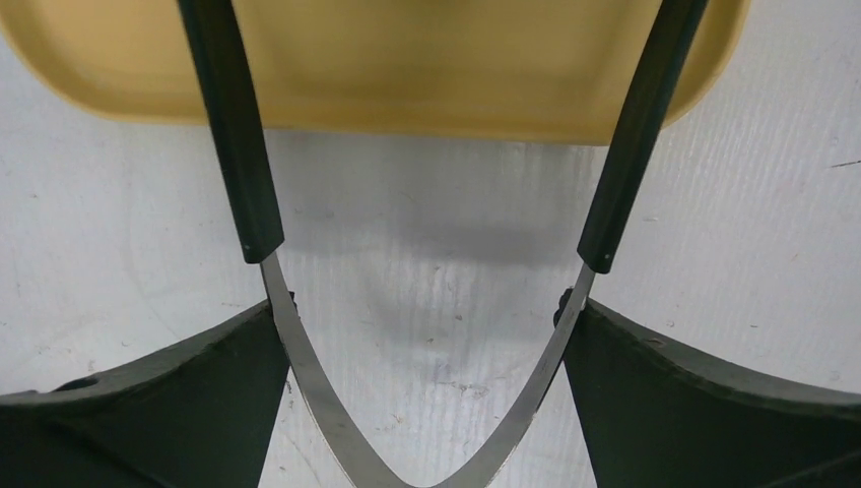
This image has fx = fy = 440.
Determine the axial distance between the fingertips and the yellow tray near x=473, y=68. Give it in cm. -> 5.2 centimeters
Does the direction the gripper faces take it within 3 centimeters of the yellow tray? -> no
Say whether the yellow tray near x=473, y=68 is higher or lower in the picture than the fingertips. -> higher
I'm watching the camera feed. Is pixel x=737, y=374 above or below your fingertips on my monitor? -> below
